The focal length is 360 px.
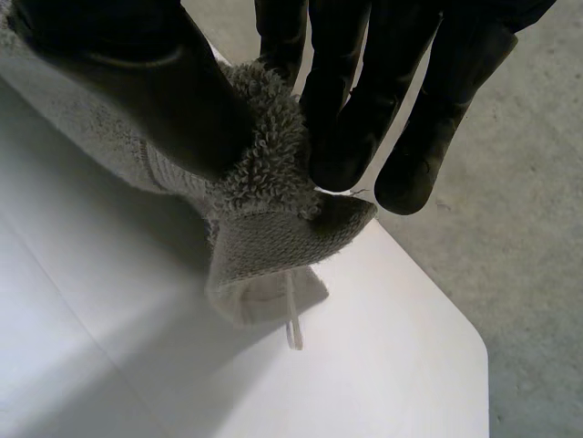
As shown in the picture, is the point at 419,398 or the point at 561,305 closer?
the point at 419,398

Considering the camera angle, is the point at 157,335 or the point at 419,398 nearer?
the point at 157,335

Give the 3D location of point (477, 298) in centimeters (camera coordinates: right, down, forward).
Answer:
(34.1, 14.9, 64.1)

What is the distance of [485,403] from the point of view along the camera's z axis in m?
0.503

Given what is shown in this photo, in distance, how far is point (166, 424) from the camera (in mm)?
228

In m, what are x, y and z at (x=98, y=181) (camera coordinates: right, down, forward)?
(-0.174, -0.032, 0.327)

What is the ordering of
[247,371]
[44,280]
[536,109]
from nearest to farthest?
1. [44,280]
2. [247,371]
3. [536,109]

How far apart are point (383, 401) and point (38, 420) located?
30.0 cm

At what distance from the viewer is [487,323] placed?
0.643 m

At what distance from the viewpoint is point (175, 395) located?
244mm

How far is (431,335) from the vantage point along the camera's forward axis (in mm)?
523

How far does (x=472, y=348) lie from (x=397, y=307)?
7.32 inches

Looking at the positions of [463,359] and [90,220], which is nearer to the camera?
[90,220]

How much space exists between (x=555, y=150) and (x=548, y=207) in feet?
0.292

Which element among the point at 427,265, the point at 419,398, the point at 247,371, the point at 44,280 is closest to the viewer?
the point at 44,280

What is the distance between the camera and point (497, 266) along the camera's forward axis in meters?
0.613

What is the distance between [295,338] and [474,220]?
426 millimetres

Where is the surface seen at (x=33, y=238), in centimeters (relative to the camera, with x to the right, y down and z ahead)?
(-18.3, 1.6, 25.5)

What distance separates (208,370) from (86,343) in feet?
0.288

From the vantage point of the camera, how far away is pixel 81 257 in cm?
26.8

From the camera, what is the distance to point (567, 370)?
1.978 feet

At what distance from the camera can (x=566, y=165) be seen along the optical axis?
0.534 metres

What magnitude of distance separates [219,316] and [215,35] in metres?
0.655
